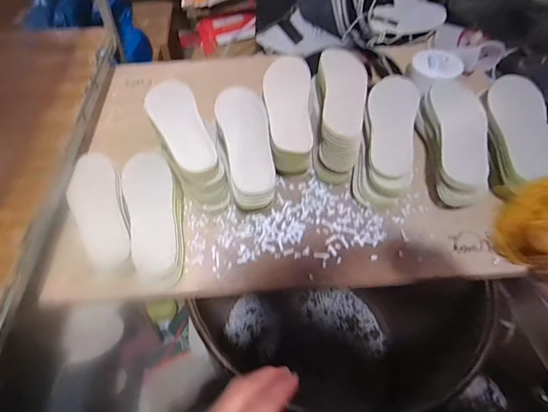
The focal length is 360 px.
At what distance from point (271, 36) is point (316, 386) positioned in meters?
0.975

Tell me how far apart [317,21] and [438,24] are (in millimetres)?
335

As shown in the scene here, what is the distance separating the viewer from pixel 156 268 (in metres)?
0.542

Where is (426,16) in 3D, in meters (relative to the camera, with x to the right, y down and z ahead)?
(0.412, -0.515, 1.012)

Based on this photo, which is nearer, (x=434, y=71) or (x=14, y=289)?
(x=14, y=289)

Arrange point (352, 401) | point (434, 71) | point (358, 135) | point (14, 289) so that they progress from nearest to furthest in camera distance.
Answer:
point (14, 289) < point (358, 135) < point (434, 71) < point (352, 401)

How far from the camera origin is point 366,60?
34.96 inches

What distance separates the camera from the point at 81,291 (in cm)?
53.7

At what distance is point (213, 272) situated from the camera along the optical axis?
563mm

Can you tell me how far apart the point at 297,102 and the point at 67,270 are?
470 mm

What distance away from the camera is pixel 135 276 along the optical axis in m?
0.543

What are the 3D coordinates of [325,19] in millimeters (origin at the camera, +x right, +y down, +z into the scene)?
(126, -469, 914)

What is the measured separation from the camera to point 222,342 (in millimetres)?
1098

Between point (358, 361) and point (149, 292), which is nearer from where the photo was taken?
point (149, 292)

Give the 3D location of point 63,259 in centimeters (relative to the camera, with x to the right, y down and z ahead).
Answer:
(-33.8, 8.6, 56.1)

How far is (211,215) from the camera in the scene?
0.626 metres

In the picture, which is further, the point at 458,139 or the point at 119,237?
the point at 458,139

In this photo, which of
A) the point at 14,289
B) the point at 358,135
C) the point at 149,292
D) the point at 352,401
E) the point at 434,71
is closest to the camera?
the point at 14,289

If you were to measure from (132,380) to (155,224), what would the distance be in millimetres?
594

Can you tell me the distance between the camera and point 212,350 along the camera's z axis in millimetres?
518

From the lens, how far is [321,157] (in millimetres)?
626

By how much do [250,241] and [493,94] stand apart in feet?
2.034

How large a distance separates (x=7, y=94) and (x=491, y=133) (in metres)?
0.931
